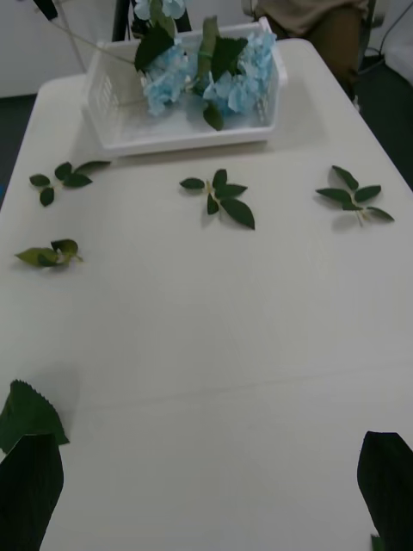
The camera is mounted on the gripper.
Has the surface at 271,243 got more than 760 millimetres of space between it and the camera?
no
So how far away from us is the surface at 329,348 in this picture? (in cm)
42.3 centimetres
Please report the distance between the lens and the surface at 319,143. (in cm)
64.7 centimetres
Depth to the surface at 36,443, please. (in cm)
9.3 centimetres
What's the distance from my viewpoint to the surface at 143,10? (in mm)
614 millimetres
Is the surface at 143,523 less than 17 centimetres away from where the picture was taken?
no
